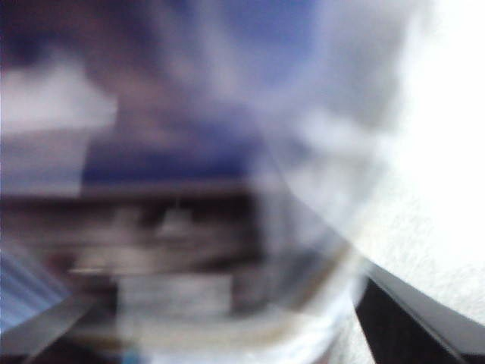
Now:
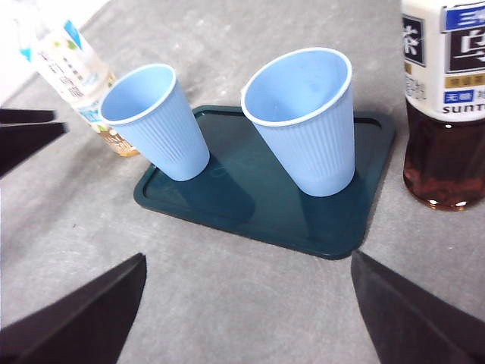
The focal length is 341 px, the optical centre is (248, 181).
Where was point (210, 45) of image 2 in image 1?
out of view
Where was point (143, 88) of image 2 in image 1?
out of view
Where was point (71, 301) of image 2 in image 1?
on the gripper
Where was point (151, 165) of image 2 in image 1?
out of view
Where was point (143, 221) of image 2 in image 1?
out of view
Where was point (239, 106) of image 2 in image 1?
out of view
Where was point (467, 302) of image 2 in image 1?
out of view
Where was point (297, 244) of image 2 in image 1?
out of view
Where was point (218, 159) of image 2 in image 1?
out of view
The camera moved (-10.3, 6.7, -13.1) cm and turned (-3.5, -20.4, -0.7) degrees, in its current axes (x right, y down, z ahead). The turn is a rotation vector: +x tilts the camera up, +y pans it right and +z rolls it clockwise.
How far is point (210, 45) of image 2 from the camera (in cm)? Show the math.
Match in image 1: out of view, so can't triangulate
Depth ≈ 58.0 cm
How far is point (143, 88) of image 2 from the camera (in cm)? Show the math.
Match in image 1: out of view, so can't triangulate
Depth ≈ 36.7 cm
